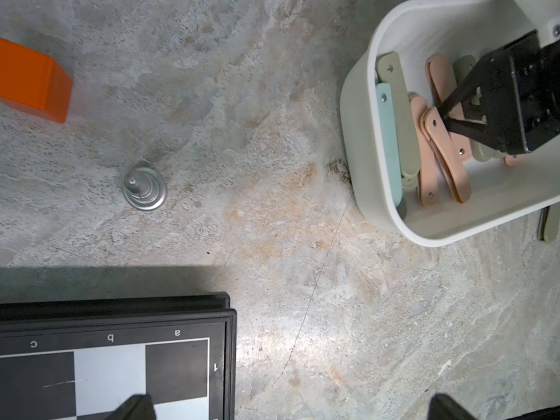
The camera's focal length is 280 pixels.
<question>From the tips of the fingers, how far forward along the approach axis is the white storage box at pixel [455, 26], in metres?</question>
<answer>0.221 metres in the pointing direction.</answer>
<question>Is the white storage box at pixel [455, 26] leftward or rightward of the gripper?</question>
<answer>I'd say right.</answer>
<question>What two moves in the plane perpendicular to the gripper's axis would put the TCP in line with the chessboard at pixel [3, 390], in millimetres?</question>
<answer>The alignment correction needed for the chessboard at pixel [3, 390] in the gripper's own frame is 162 millimetres to the left and 52 millimetres down.</answer>
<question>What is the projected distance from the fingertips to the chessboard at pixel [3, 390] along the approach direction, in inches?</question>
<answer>Close to 1.8 inches.</answer>
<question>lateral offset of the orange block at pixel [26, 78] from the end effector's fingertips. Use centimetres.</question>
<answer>Should be 14.6 centimetres to the left.</answer>
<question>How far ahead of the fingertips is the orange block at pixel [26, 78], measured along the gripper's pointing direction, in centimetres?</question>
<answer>11.8 centimetres more.</answer>
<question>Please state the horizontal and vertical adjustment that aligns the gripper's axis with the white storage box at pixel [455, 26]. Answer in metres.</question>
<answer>It's 0.139 metres to the right and 0.136 metres up in the gripper's frame.</answer>
